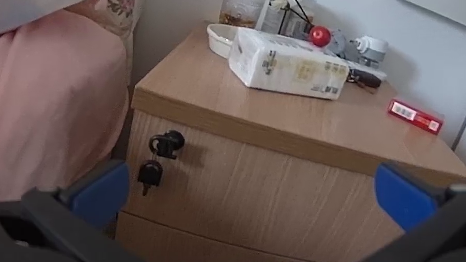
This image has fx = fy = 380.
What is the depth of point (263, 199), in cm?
40.8
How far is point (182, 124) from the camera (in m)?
0.38
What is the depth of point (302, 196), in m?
0.40
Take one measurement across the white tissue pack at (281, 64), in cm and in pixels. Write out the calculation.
Actual span ≈ 15.8 cm
Endpoints: (229, 53), (346, 78)
Span in the image = √((346 − 229)² + (78 − 53)²) = 120 px
